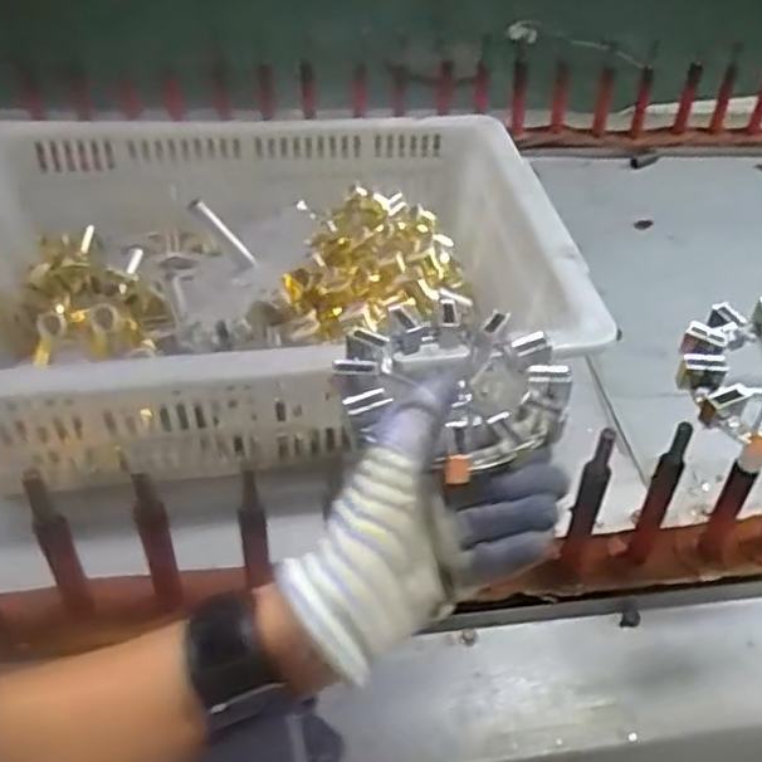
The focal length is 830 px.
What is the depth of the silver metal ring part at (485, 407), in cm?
44.6
